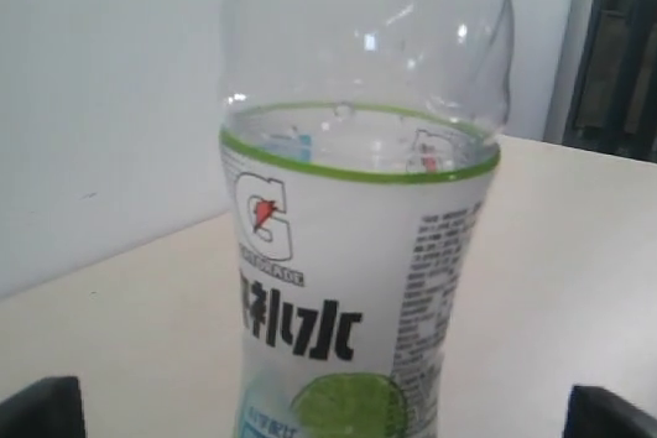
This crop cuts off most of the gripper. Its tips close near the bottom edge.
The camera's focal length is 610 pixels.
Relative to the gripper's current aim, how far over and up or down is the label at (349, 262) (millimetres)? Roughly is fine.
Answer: 4 to the right and 24 up
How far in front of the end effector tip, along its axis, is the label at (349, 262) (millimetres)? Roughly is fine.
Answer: 26
